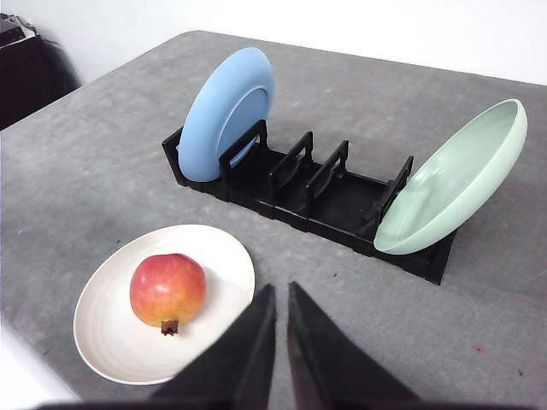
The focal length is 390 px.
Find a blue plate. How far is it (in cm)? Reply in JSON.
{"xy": [232, 100], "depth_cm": 46.5}
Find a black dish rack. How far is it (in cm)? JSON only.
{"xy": [323, 200], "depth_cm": 53.1}
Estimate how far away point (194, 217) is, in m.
0.548
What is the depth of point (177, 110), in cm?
77.1
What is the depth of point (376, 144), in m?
0.616
